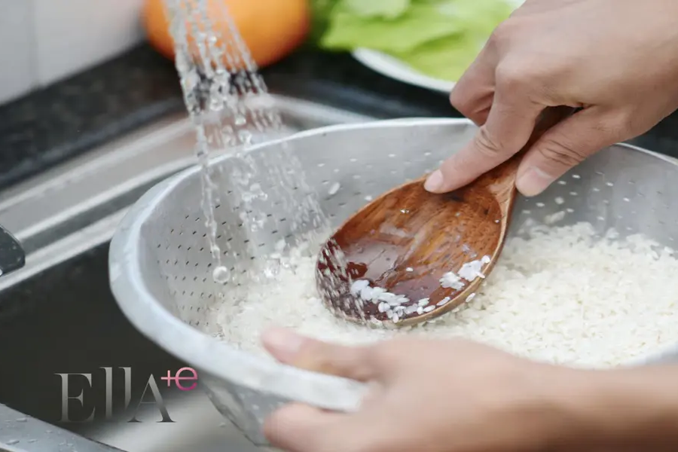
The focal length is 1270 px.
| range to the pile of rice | 24.0 in |
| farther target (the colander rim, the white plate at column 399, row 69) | The white plate |
